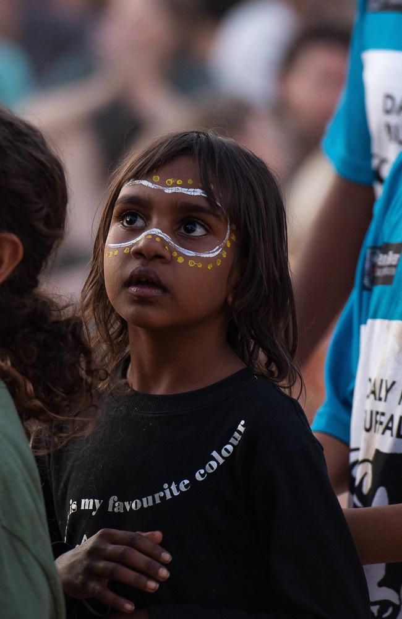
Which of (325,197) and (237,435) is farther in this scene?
(325,197)

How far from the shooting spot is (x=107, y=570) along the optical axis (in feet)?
10.3

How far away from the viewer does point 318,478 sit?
3.14 meters

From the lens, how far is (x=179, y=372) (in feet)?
11.6

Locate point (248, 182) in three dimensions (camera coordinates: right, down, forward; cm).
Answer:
(10, -27, 367)

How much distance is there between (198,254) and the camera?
11.4ft

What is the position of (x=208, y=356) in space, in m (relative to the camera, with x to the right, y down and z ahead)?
(0.01, 0.10, 3.56)

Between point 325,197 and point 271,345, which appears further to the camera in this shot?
point 325,197

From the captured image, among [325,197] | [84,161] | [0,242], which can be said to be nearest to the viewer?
[0,242]

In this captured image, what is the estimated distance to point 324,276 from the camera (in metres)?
5.13

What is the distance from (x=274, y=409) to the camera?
3.28m

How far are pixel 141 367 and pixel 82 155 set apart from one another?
9.09 metres

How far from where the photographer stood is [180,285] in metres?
3.42

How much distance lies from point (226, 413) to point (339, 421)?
3.83 feet

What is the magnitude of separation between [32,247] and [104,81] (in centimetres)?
977

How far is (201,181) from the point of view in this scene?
3.55 m

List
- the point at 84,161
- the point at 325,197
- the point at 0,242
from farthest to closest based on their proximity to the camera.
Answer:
the point at 84,161, the point at 325,197, the point at 0,242

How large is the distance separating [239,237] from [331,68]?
30.3 feet

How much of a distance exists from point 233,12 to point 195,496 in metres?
9.89

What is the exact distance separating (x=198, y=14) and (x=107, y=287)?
9.42 metres

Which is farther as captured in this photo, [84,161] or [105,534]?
[84,161]

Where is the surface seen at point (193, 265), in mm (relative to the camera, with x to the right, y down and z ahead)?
(-14, -88, 3469)

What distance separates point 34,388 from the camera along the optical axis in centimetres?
330
